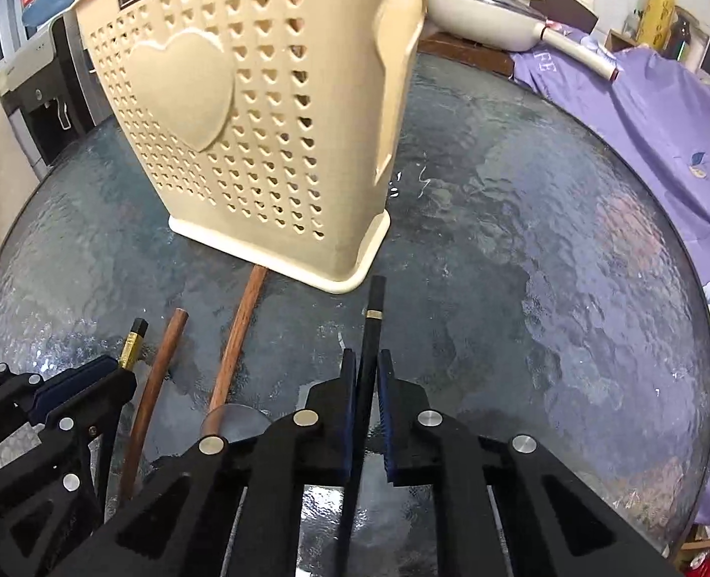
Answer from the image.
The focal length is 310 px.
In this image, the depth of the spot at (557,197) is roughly 20cm.
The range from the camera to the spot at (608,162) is 25cm.
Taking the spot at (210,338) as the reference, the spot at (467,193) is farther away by 6cm.
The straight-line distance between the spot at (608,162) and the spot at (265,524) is 43cm.
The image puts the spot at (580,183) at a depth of 21cm.
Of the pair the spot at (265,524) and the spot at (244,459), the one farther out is the spot at (244,459).
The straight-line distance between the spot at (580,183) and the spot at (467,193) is 14cm.
